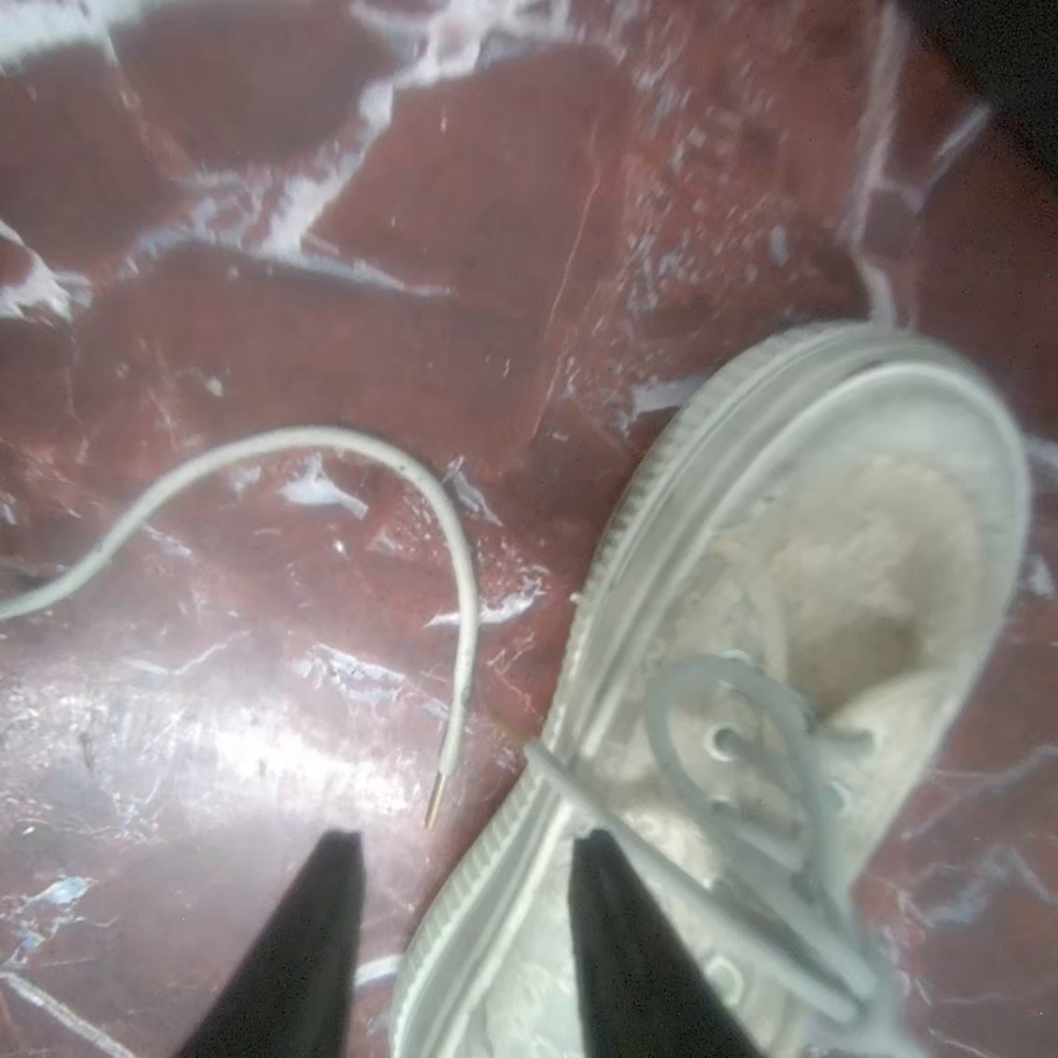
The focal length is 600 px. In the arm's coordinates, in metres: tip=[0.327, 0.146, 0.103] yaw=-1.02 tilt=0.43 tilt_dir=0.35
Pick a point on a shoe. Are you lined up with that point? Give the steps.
Shoe: pixel (798, 592)
Going straight down, the gripper lands at: (440, 679)
Error right in the picture ≈ 0.082 m
Error up in the picture ≈ 0.033 m
Picture right, in the arm's axes = (cos(yaw), sin(yaw)) = (cos(-1.02), sin(-1.02)) = (0.523, -0.852)
Picture up, in the arm's axes = (-sin(yaw), cos(yaw)) = (0.852, 0.523)
Move = error right × picture right + error up × picture up = 0.082 × (0.523, -0.852) + 0.033 × (0.852, 0.523) = (0.071, -0.053) m
New position = tip + move = (0.327, 0.146) + (0.071, -0.053) = (0.398, 0.093) m
Distance to move = √(0.071² + (-0.053)²) = 0.089 m
Lined up (within 0.02 m)? 0.089 ≥ 0.02, so no
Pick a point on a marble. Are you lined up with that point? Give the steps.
Marble: pixel (451, 226)
Going straight down, the gripper lands at: (440, 679)
Error right in the picture ≈ 0.002 m
Error up in the picture ≈ 0.127 m
Picture right, in the arm's axes = (cos(yaw), sin(yaw)) = (cos(-1.02), sin(-1.02)) = (0.523, -0.852)
Picture up, in the arm's axes = (-sin(yaw), cos(yaw)) = (0.852, 0.523)
Move = error right × picture right + error up × picture up = 0.002 × (0.523, -0.852) + 0.127 × (0.852, 0.523) = (0.109, 0.065) m
New position = tip + move = (0.327, 0.146) + (0.109, 0.065) = (0.436, 0.211) m
Distance to move = √(0.109² + 0.065²) = 0.127 m
Lined up (within 0.02 m)? 0.127 ≥ 0.02, so no
